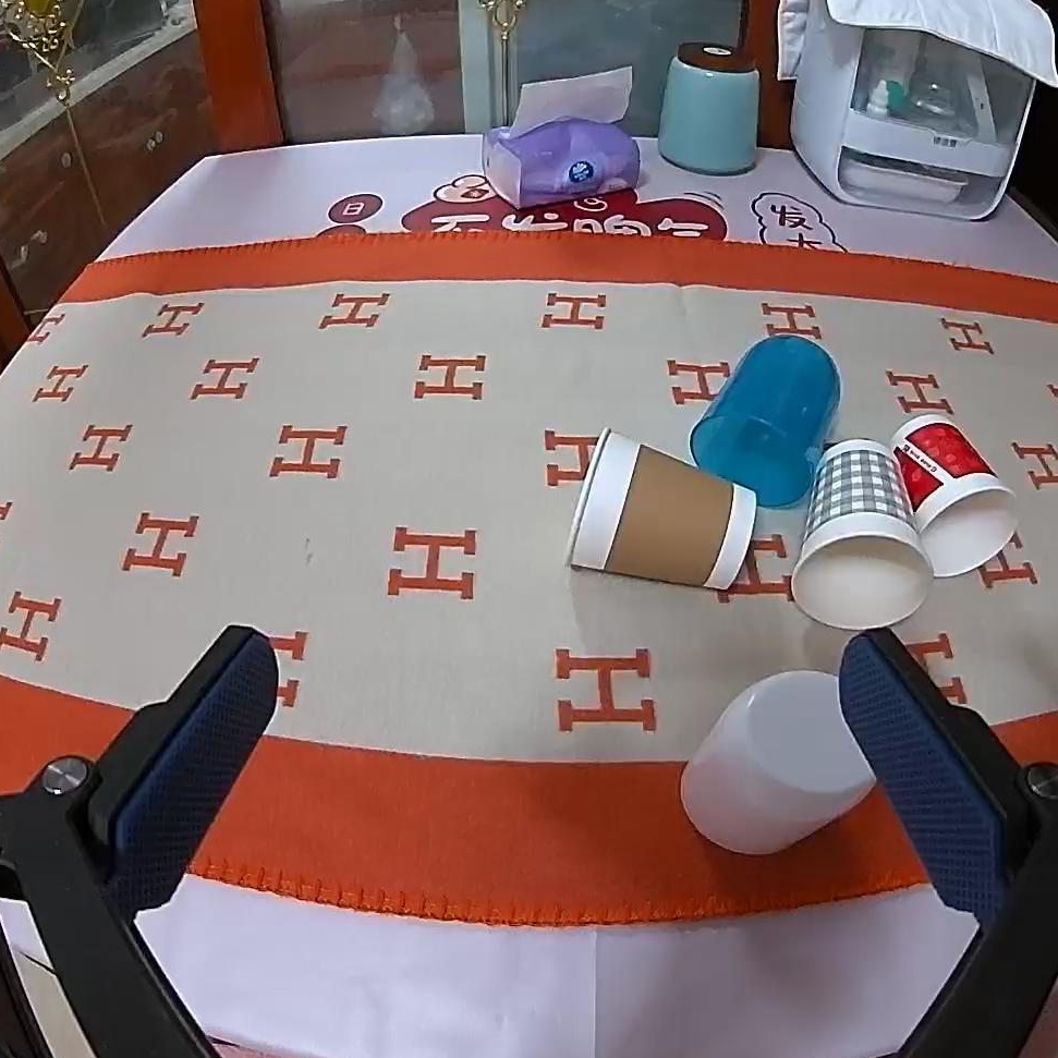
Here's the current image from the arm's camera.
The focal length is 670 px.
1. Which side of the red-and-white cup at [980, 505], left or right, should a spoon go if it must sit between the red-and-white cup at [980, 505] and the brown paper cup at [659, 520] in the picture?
left
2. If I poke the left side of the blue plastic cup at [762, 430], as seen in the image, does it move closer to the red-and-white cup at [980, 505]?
yes
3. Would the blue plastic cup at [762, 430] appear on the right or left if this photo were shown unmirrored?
right
